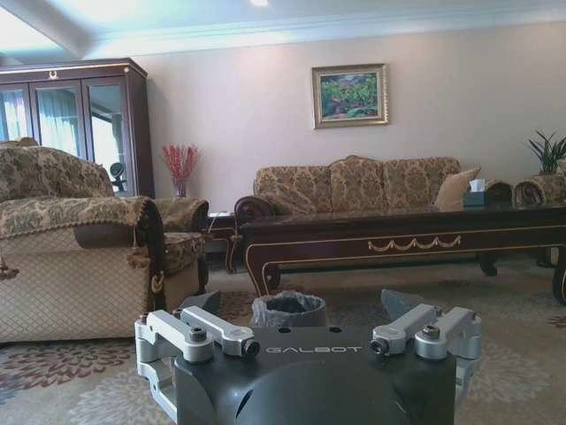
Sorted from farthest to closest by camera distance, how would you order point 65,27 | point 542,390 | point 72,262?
point 65,27 > point 72,262 > point 542,390

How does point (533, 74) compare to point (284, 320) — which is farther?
point (533, 74)

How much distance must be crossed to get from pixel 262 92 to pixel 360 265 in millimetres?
2078

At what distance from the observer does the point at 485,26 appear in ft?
11.59

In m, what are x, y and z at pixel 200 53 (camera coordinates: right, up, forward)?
(-0.875, 1.713, 3.614)

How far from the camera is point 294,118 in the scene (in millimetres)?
3627

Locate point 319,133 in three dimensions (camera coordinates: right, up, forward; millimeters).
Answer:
(371, 880, 3631)

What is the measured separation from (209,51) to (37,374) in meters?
3.27

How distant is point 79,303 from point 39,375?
0.971 ft

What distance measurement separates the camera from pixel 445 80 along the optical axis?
11.713ft

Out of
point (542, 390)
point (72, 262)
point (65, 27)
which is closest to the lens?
point (542, 390)

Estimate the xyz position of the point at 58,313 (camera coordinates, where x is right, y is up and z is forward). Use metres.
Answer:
(-0.968, -0.413, 1.484)

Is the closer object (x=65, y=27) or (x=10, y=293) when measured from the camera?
(x=10, y=293)

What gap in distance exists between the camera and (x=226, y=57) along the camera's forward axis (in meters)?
3.61

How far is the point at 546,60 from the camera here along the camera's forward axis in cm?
353.8

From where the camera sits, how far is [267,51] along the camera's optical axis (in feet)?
11.81

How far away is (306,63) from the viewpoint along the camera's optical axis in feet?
11.80

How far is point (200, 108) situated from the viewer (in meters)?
3.64

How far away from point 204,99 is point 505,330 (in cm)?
328.8

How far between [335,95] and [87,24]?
100.86 inches

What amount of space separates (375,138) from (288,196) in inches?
52.09

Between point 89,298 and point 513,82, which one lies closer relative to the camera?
point 89,298

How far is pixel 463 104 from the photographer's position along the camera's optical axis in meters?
3.58
